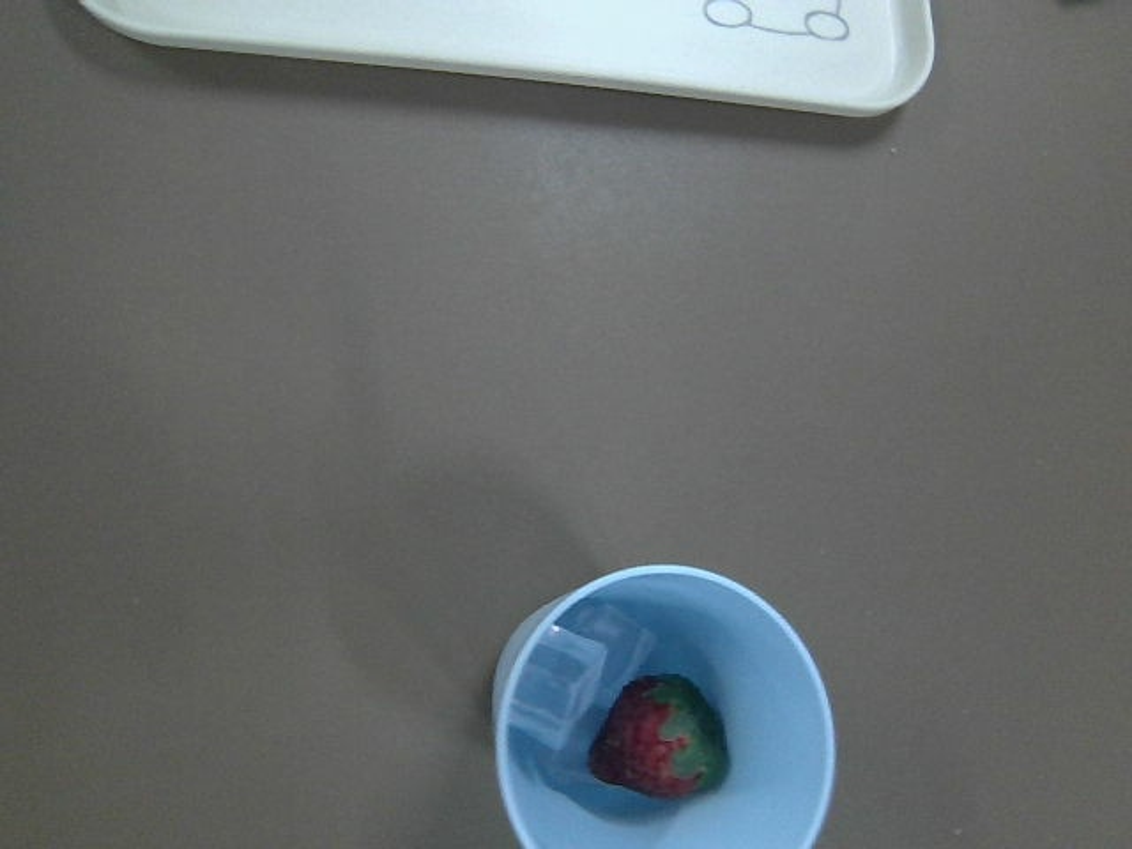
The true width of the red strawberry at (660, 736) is 0.03 metres.
